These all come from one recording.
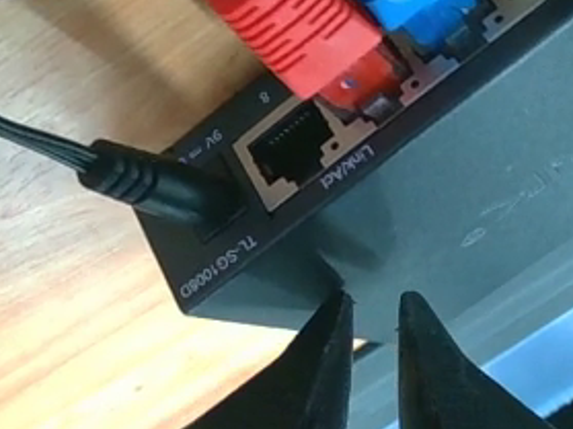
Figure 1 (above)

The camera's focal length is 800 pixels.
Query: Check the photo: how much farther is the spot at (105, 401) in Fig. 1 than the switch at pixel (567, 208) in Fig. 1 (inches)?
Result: 1.6 in
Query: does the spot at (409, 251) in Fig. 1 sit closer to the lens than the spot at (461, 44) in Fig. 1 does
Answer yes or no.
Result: no
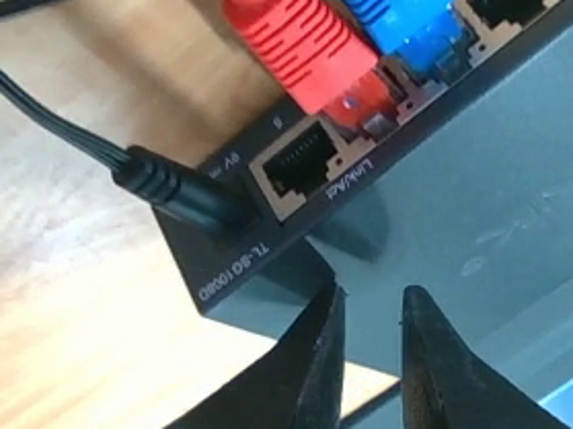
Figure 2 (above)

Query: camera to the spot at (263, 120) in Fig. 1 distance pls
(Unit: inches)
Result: 4.9 in
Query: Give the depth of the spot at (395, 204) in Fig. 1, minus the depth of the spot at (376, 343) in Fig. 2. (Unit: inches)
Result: -1.9 in
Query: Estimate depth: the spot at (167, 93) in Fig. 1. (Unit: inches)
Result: 4.7 in
